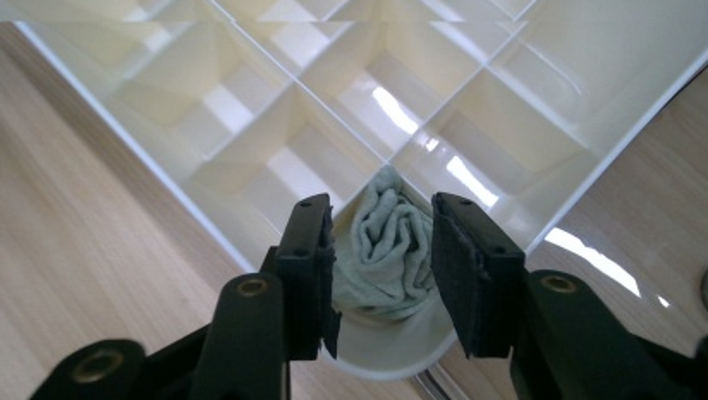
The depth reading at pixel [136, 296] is 20.0 cm.
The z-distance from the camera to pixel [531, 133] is 17.6 cm.
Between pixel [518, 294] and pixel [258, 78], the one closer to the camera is pixel [518, 294].
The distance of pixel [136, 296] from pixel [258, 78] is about 13.9 cm.
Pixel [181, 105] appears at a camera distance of 20.9 cm.
